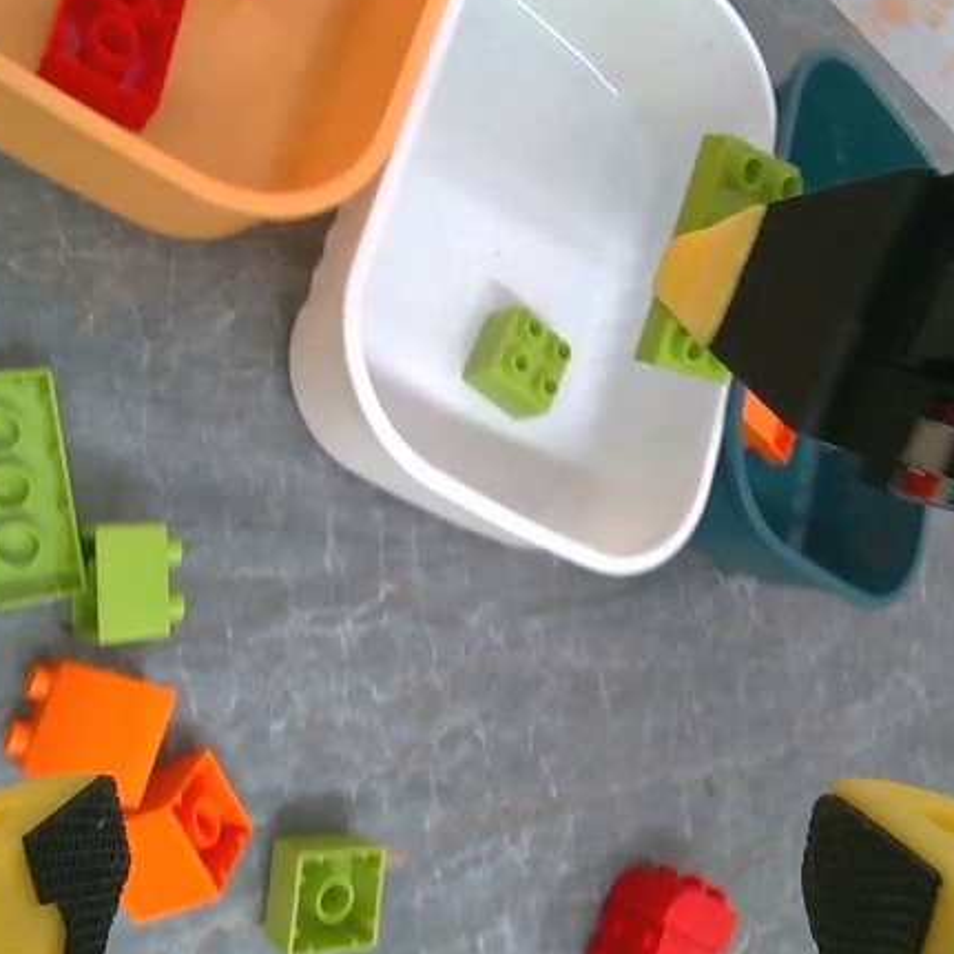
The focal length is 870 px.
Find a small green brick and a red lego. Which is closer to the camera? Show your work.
Small green brick: pixel (516, 364), depth ~ 33.4 cm
Red lego: pixel (107, 54), depth ~ 24.5 cm
Compare the depths: 24.5 < 33.4
Closer: red lego
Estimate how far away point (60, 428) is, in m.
0.24
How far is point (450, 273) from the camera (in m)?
0.34
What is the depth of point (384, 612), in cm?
31.8
